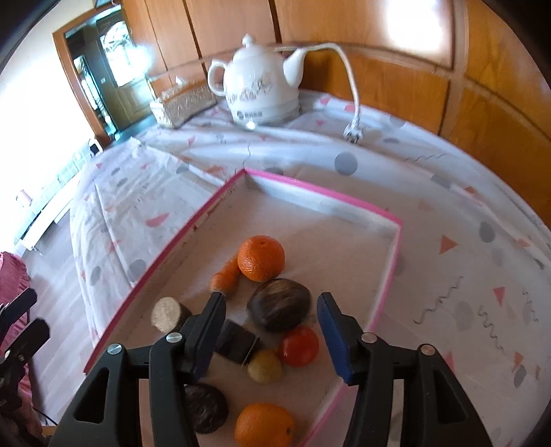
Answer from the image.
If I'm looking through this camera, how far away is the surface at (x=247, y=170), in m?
0.240 meters.
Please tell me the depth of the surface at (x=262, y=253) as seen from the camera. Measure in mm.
164 millimeters.
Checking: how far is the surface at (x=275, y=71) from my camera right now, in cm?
29.1 centimeters.
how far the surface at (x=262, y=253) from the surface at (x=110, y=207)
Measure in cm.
35.2 centimeters.
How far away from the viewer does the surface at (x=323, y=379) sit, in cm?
13.1 centimeters.
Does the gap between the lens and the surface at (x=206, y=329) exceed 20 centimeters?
No.
